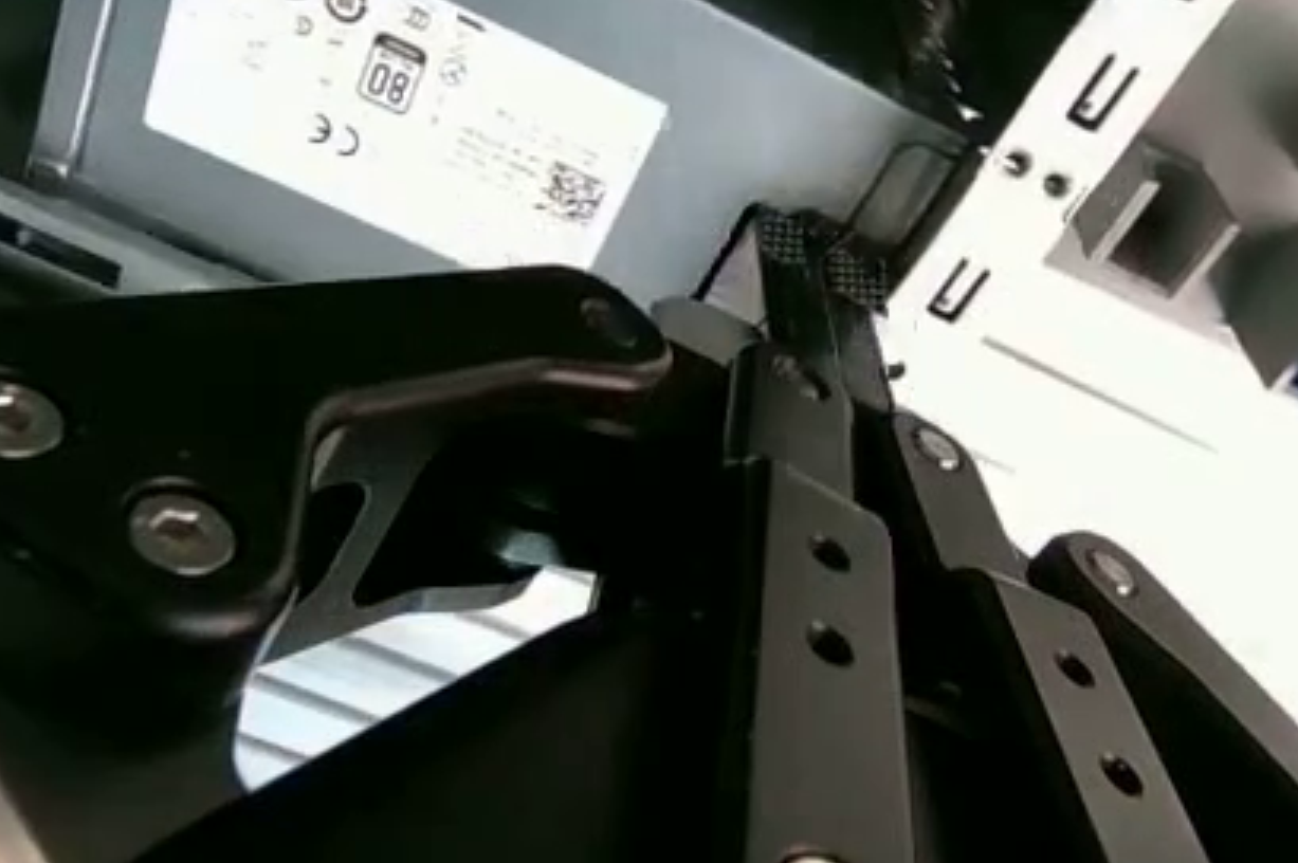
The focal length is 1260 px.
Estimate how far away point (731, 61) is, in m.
0.196
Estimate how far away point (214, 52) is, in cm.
20.0
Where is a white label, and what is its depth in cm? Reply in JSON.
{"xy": [312, 68], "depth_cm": 20.1}
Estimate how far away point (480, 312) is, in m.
0.105
